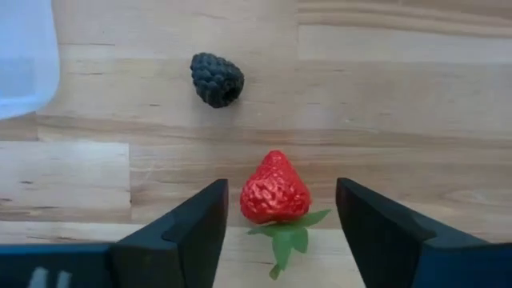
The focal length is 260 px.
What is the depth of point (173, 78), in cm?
13.9
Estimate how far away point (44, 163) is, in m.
0.144
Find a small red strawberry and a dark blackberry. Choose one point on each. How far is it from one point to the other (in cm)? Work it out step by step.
Small red strawberry: pixel (276, 195), depth ≈ 11.1 cm
Dark blackberry: pixel (218, 76), depth ≈ 11.5 cm
Gap in the image plane ≈ 5.8 cm
Depth gap = 11.5 − 11.1 = 0.4 cm
Distance = √(gap in the image plane² + depth gap²) = √(5.8² + 0.4²) = 5.8 cm
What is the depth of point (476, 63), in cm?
13.6
